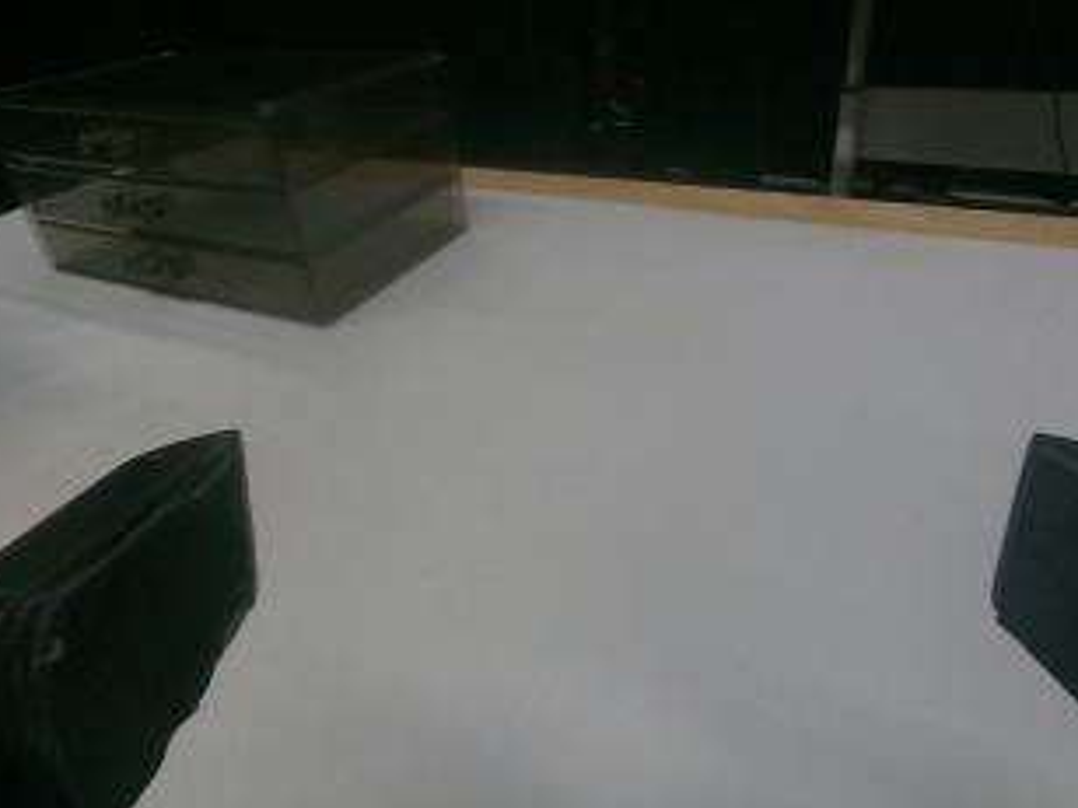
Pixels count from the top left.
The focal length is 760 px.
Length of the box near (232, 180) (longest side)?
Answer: 0.261 m
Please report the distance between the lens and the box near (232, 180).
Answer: 0.350 m
